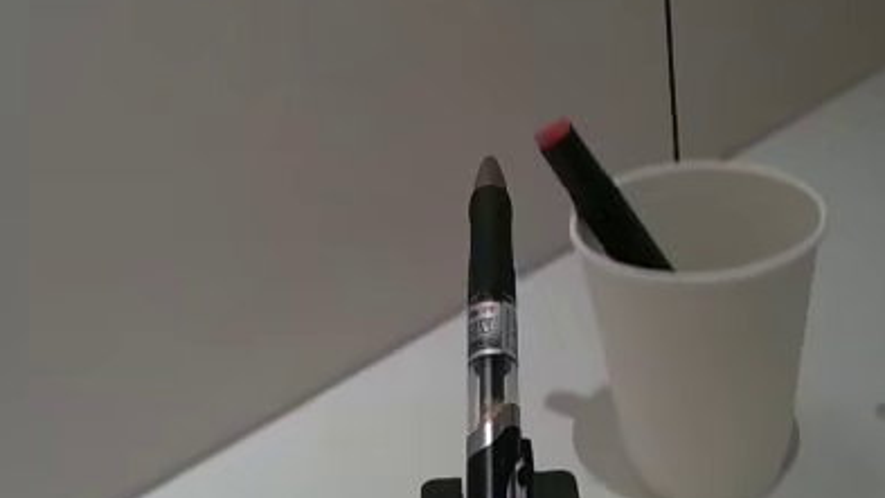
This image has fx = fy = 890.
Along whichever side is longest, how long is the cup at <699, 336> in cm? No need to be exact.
~13 cm

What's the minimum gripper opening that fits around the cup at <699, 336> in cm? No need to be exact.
~7 cm

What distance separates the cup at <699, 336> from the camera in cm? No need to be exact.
~29 cm

